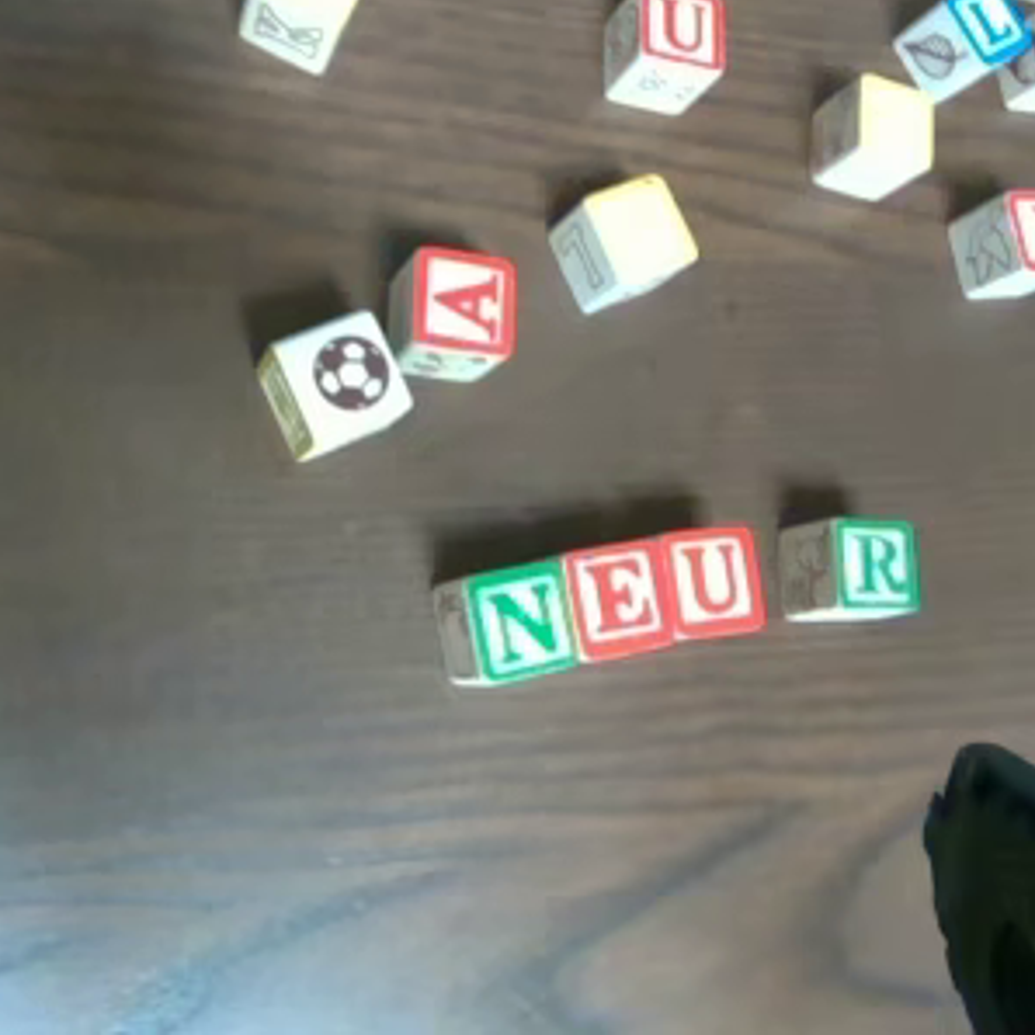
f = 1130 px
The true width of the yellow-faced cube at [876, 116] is 39 mm.
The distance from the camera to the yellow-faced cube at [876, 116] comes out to 386 mm.
